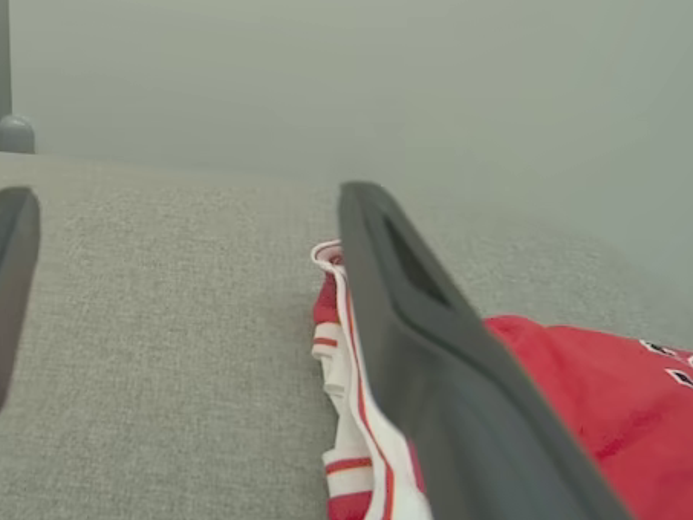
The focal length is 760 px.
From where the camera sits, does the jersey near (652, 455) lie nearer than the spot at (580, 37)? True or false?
True
